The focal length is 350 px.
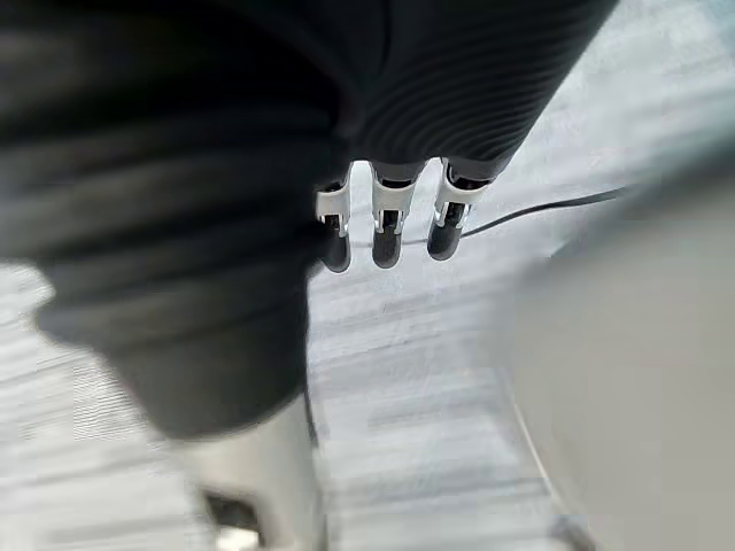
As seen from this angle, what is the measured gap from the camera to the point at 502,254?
1.881 feet

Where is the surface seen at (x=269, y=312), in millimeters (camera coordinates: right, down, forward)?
(-16, 4, 63)

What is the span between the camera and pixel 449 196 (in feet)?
0.469

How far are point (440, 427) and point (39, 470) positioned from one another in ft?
2.773

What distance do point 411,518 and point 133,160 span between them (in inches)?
25.70

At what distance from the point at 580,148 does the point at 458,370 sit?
40.9 centimetres

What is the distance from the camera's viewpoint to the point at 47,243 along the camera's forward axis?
0.045 meters

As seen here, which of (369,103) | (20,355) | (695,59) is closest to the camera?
(369,103)

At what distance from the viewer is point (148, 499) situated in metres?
0.654

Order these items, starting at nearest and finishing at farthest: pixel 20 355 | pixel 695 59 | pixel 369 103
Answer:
1. pixel 369 103
2. pixel 695 59
3. pixel 20 355

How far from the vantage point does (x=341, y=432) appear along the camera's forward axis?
0.604 meters

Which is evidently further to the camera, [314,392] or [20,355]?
[20,355]

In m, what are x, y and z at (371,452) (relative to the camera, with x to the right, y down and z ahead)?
(0.021, 0.277, 0.590)

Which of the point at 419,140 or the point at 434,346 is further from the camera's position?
the point at 434,346

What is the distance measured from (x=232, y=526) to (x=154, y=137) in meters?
0.084

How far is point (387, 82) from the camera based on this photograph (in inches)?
2.38

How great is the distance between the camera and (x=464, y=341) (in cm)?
57.8

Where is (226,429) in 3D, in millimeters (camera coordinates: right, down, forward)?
(-27, 28, 69)

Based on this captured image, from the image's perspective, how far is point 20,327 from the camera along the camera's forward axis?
801 millimetres

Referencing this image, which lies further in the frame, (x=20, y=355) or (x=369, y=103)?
(x=20, y=355)

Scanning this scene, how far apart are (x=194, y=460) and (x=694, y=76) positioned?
808 millimetres

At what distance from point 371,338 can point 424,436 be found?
185 mm

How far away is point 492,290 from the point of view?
573mm
